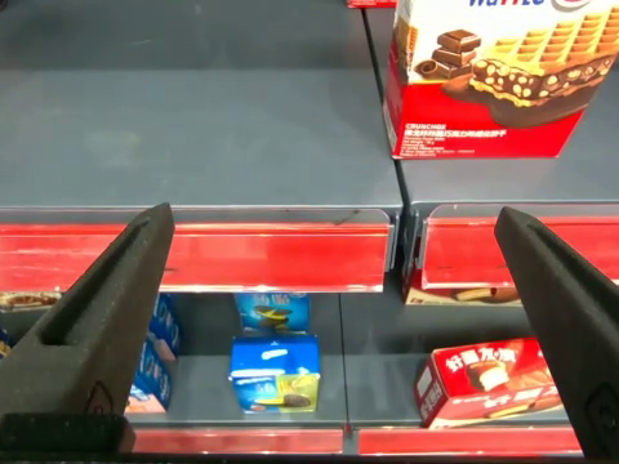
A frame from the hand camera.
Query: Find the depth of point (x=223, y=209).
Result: 22.1cm
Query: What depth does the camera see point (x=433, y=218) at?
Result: 21.6cm
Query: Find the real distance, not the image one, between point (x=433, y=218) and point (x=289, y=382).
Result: 31.0cm
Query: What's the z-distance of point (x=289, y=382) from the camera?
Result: 46.0cm
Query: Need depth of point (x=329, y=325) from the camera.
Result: 62.0cm
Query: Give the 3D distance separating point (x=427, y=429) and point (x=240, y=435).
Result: 23.5cm
